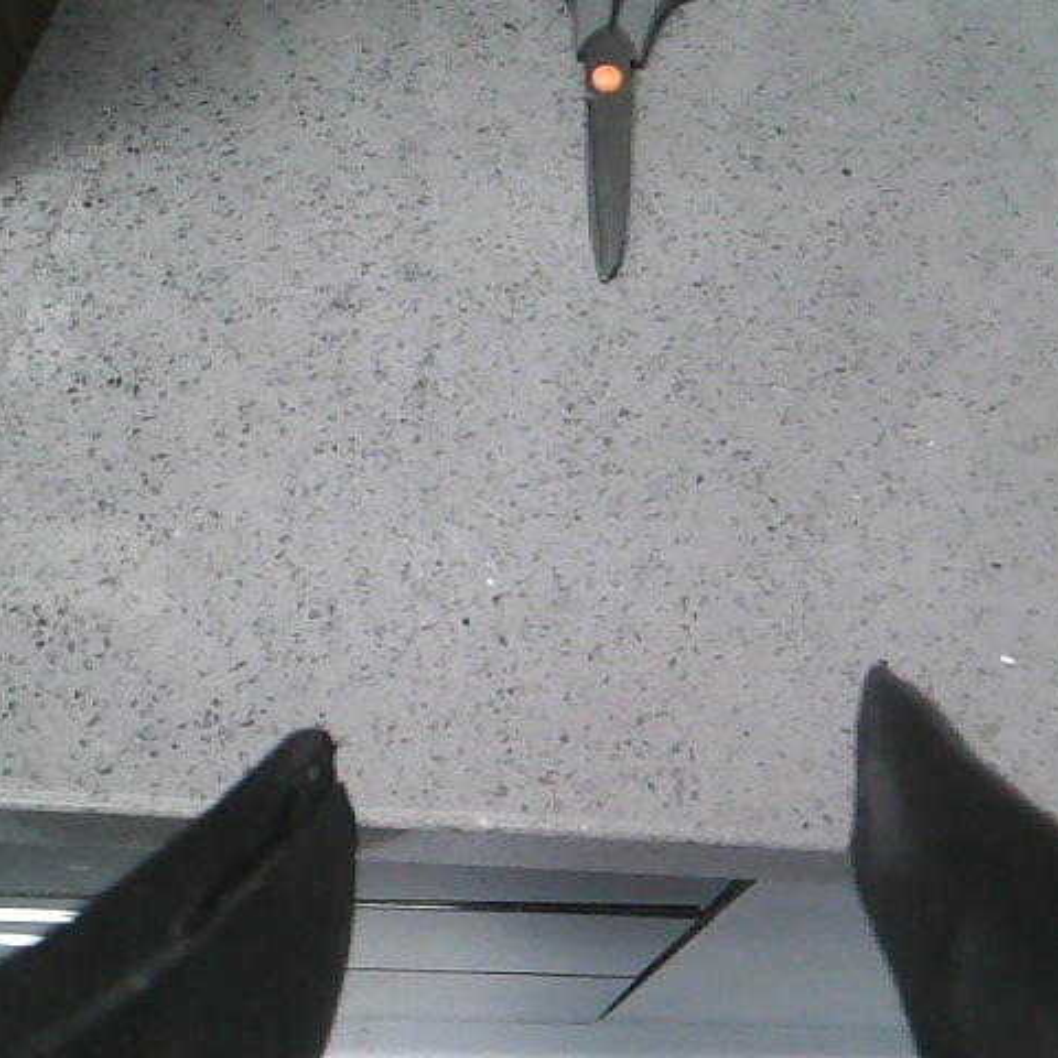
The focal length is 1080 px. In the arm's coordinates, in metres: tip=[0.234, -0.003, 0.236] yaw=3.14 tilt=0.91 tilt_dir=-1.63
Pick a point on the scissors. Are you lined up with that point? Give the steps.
Scissors: at (618, 45)
Spot straight below the gripper: (574, 983)
Gap right in the picture: about 0.017 m
Gap up in the picture: about 0.286 m
Picture right, in the arm's axes = (cos(yaw), sin(yaw)) = (cos(3.14), sin(3.14)) = (-1.000, 0.002)
Picture up, in the arm's axes = (-sin(yaw), cos(yaw)) = (-0.002, -1.000)
Move = gap right * picture right + gap up * picture up = 0.017 * (-1.000, 0.002) + 0.286 * (-0.002, -1.000) = (-0.018, -0.286) m
Goal = tip + move = (0.234, -0.003) + (-0.018, -0.286) = (0.216, -0.289) m
Distance to move = sqrt((-0.018)^2 + (-0.286)^2) = 0.287 m
Lined up (within 0.02 m)? 0.287 >= 0.02, so no
